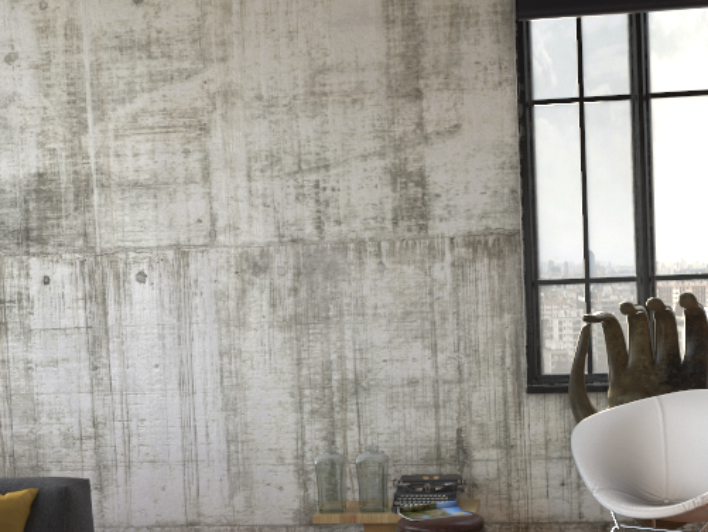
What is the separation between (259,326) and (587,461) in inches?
95.3

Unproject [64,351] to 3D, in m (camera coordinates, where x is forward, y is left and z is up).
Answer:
(7.62, 1.76, -0.52)

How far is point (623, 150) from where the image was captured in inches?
283

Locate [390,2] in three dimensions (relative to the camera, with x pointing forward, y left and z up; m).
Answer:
(7.32, -0.21, 1.52)

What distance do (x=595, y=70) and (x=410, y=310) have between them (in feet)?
5.70

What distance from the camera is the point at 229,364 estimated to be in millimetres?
7448

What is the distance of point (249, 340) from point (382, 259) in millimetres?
927

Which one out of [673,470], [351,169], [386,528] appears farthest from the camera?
[351,169]

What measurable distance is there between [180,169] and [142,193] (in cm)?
28

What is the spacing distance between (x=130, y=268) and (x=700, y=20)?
361 cm

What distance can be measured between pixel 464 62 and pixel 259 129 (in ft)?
4.12

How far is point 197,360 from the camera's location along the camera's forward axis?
7483mm

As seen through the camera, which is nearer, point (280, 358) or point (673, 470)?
point (673, 470)

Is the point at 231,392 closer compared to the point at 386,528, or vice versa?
the point at 386,528

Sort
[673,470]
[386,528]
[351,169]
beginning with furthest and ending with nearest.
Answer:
[351,169]
[386,528]
[673,470]

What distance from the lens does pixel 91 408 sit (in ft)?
24.9

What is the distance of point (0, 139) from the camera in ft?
25.3

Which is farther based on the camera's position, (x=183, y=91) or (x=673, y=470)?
(x=183, y=91)

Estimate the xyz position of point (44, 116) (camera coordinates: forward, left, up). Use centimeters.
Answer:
(766, 187, 90)

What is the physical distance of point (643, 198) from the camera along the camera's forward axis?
713cm

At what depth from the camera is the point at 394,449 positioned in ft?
23.9

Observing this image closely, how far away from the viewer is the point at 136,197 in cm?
756

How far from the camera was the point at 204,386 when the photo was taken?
7.47m
